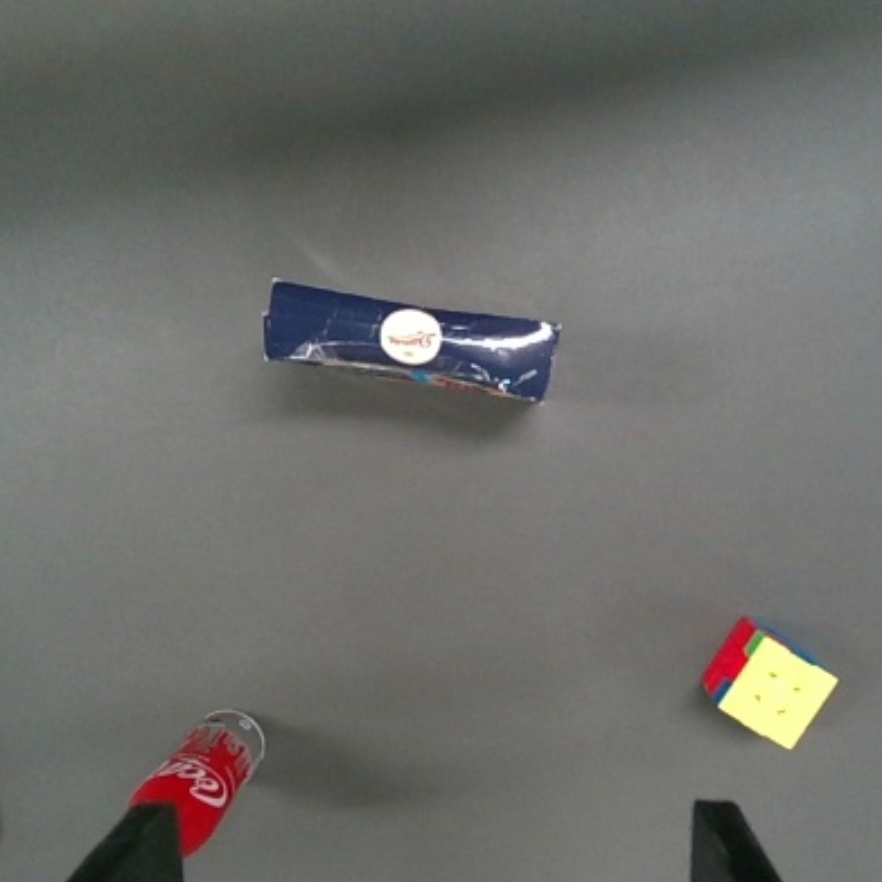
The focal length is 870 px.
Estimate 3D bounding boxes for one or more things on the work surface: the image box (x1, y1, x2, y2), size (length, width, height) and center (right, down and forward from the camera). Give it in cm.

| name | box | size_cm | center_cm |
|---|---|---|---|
| colorful puzzle cube | [702, 618, 837, 749] | [6.6, 5.8, 5.8] | [21.2, 15.5, 55.8] |

